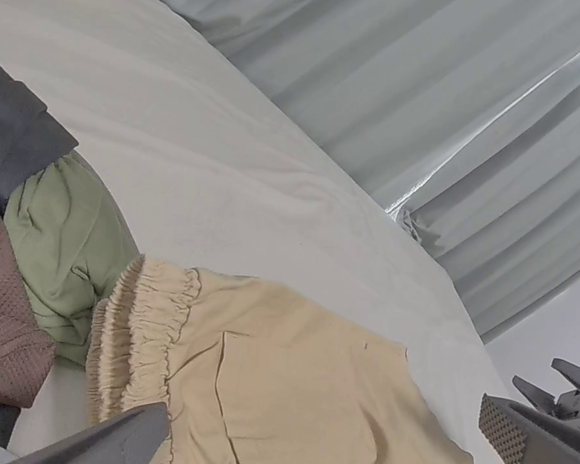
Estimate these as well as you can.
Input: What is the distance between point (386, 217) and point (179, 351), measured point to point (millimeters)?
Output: Around 1232 mm, point to point.
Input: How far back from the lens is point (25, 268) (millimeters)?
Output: Point (25, 268) sits about 153 mm away.
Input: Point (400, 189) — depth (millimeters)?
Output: Approximately 1319 mm.
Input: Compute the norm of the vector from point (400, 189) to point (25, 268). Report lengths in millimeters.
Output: ~1323 mm
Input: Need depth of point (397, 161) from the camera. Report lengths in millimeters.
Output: I'd say 1244 mm.
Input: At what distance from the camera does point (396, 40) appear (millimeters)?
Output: That's 966 mm.
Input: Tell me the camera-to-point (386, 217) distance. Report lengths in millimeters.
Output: Estimated at 1303 mm.
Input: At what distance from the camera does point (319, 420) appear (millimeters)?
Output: Its depth is about 235 mm.
